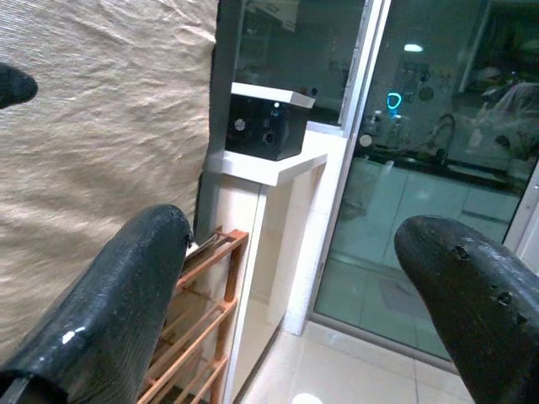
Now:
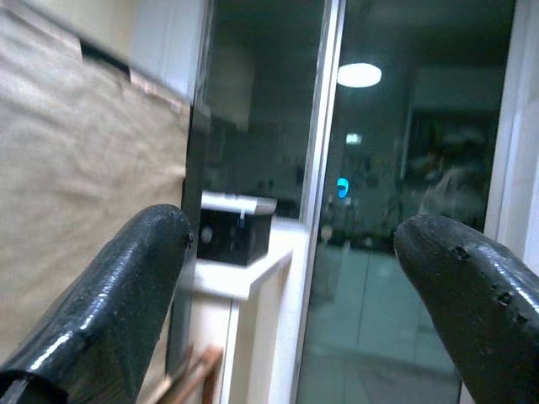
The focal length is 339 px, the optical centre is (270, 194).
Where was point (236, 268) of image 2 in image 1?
[266, 161]
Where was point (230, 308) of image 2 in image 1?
[258, 195]
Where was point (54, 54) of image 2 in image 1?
out of view
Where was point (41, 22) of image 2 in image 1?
out of view
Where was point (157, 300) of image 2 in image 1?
on the gripper
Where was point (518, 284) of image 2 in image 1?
on the gripper
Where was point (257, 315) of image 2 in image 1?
[285, 211]
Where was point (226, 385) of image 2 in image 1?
[249, 265]
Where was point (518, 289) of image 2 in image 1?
on the gripper
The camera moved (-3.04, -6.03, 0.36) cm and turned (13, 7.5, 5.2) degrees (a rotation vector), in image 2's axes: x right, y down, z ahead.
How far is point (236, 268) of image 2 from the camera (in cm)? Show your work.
Same point in image 1: (266, 161)
Lens distortion: small
With the camera's turn undone = (266, 161) rotated by (-13, -7.5, -5.2) degrees = (222, 241)
Parallax in y = 241 - 268 = -27 px
Pixels from centre = 241 - 194 = 47 px
Depth = (focal length * move down - pixels from centre * move ahead) / parallax = (339 * (-6.03) - 47 * 0.36) / (-27) = (-2044.17 - 16.92) / (-27) = -2061.09 / (-27) = 76.3 cm
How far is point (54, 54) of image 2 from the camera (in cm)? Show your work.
Same point in image 1: out of view, so can't triangulate
Depth ~ 27.6 cm
